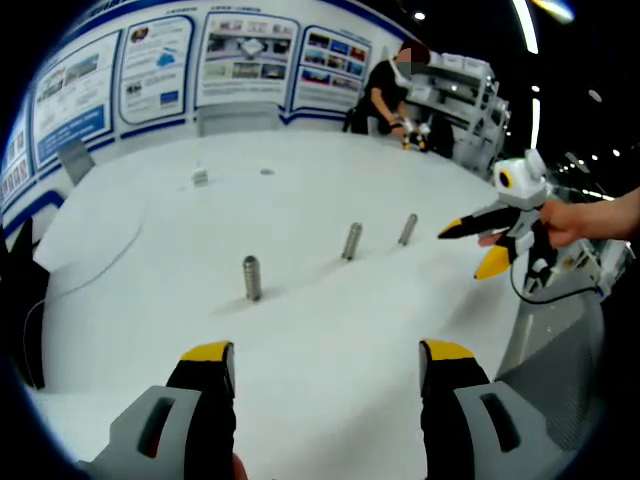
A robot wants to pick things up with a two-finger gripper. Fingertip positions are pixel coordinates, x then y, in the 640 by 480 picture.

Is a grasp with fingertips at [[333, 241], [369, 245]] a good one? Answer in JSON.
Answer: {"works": true}

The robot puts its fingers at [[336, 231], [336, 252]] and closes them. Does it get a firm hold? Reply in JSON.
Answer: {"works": false, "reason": "slips"}

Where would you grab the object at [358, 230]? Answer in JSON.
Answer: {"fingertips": [[340, 234], [363, 252]]}

